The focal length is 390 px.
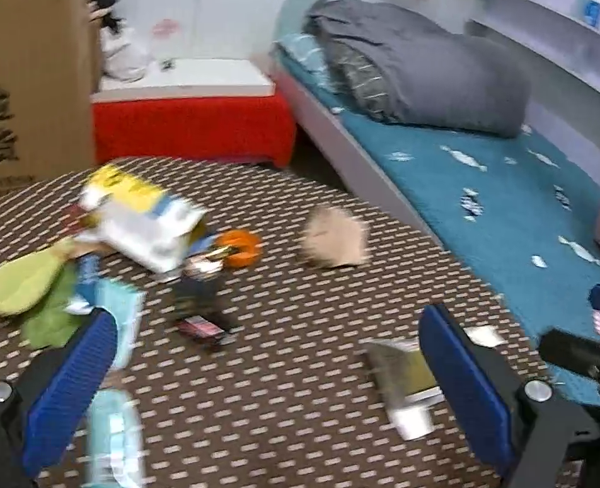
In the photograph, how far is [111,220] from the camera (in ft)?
0.868

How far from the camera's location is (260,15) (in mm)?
1425

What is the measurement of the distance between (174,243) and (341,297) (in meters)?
0.131

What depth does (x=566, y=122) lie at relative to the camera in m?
1.483

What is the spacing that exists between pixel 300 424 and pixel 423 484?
90mm

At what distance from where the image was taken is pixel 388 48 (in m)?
1.176

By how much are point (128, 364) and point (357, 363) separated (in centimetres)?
15.0

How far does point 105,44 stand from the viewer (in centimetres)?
106.6

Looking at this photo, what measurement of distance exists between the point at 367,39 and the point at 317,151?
622mm

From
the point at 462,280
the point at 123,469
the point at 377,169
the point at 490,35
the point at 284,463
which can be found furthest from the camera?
the point at 490,35

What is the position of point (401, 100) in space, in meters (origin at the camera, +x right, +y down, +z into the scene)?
(0.335, -0.454, 1.164)

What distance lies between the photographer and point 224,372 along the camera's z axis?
0.232 m

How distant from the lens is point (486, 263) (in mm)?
819

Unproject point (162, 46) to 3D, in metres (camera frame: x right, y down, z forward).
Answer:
(-0.554, -0.796, 1.359)

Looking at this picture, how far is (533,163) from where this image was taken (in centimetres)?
134.6

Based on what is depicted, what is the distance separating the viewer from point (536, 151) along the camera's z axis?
57.44 inches

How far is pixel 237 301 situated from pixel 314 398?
0.089 meters

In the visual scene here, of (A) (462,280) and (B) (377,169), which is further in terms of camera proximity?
(B) (377,169)

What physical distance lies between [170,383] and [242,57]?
1601 millimetres

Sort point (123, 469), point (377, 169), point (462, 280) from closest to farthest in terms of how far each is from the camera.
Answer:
point (123, 469), point (462, 280), point (377, 169)

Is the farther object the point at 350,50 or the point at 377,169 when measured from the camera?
the point at 350,50

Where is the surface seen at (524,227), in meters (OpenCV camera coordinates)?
(0.638, -0.029, 0.970)

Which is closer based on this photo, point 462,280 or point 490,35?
point 462,280
